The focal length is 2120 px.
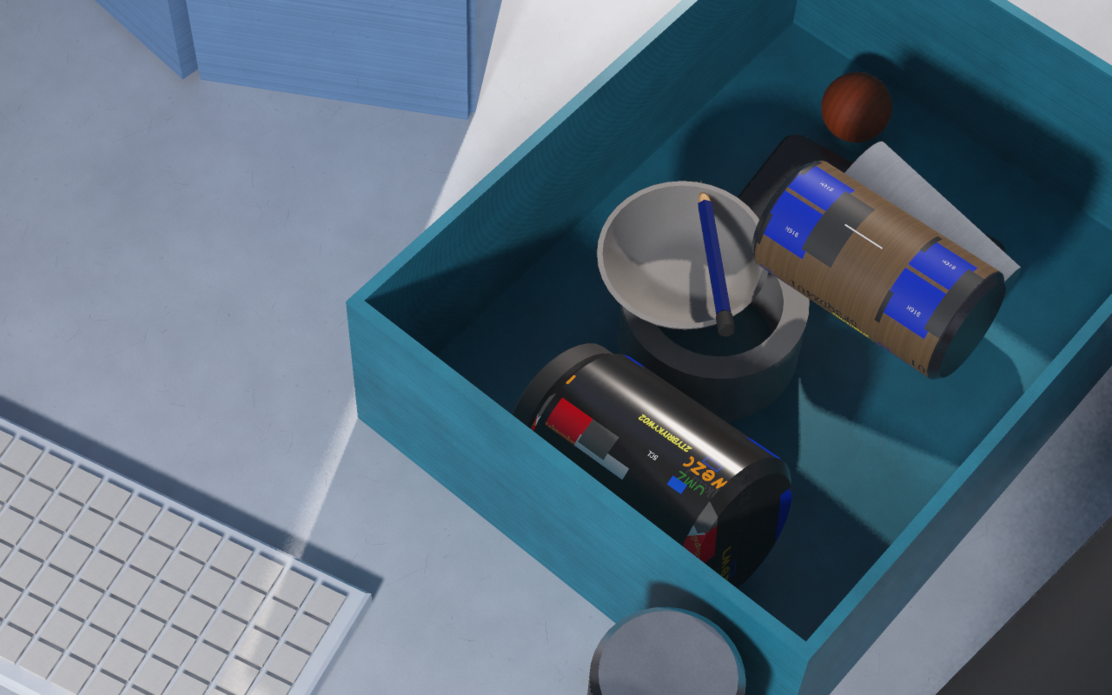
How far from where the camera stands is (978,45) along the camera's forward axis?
1245 mm

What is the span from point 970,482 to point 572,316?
273mm

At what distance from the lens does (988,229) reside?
4.172 ft

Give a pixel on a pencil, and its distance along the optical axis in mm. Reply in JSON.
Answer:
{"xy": [715, 267], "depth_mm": 1139}

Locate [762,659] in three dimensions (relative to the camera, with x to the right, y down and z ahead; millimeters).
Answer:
(100, 152, 1031)

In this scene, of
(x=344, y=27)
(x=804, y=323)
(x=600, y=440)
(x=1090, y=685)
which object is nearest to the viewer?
(x=1090, y=685)

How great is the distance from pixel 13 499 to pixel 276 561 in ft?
0.483

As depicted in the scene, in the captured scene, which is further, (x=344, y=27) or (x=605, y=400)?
(x=344, y=27)

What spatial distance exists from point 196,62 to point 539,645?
0.439 metres

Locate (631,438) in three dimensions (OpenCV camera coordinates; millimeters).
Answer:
(38, 46, 1078)

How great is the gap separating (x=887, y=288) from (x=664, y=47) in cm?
21.6

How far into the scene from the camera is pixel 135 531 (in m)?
1.138

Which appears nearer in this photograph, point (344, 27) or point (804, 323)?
point (804, 323)

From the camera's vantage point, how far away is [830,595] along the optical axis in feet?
3.745

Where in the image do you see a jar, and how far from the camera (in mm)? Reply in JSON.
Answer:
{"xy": [663, 456], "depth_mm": 1068}

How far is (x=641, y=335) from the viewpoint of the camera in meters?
1.169

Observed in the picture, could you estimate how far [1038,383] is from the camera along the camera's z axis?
3.538 ft

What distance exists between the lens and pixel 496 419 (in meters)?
1.060

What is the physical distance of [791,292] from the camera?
118.6 cm
